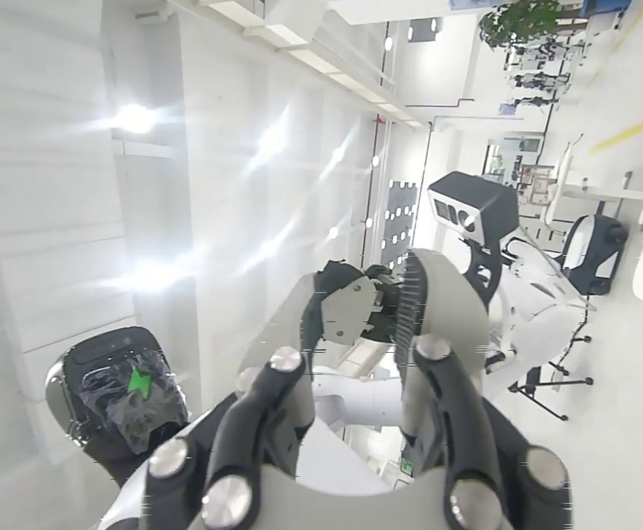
(1) What's the depth to point column 143, row 120 (m)?
Solution: 3.72
(2) Looking at this photo, what's the depth of point column 73, row 223 (m)?
Solution: 3.13
(3) What depth does the camera see point column 285, row 163 at (m)?
Solution: 5.60
(4) Is point column 394, row 254 nearer to the camera than point column 589, row 360, or the other way round?
Solution: point column 589, row 360
(5) From this vantage point, how far off is point column 353, row 251 (m)?
Solution: 7.63
(6) Distance of point column 446, row 152 from the lens (m)?
Solution: 7.09
(7) How much is the distance from point column 446, row 152 to point column 353, row 251 (m)?
Solution: 3.05
